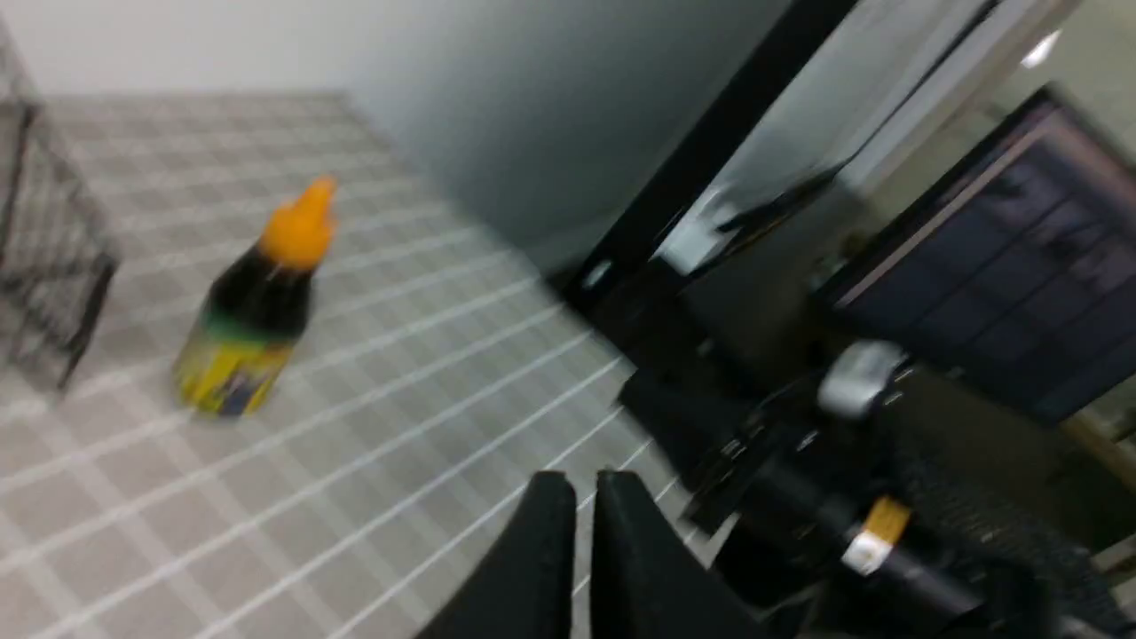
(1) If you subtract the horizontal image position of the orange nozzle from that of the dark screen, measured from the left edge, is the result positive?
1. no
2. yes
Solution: 2. yes
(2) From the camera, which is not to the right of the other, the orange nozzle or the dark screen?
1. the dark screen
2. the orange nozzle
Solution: 2. the orange nozzle
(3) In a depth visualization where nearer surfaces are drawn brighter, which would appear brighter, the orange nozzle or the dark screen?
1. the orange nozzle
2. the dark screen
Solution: 1. the orange nozzle
